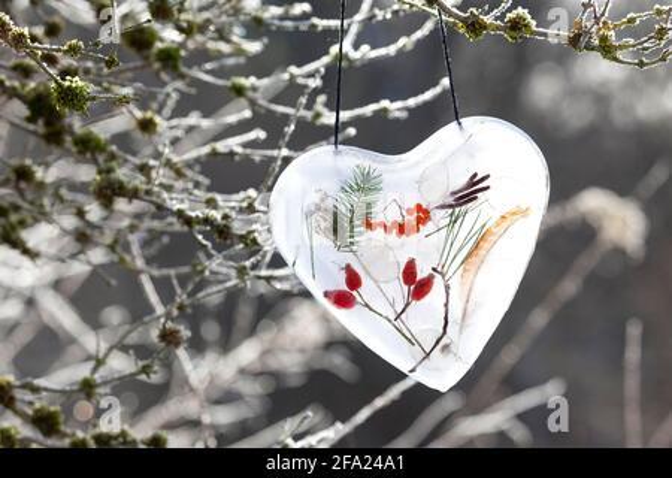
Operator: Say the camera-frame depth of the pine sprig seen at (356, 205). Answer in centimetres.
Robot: 89.0 centimetres.
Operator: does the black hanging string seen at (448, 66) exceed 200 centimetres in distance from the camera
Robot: No
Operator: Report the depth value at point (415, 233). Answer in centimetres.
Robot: Its depth is about 89.6 centimetres.
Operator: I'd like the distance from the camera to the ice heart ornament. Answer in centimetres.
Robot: Estimated at 89.7 centimetres.
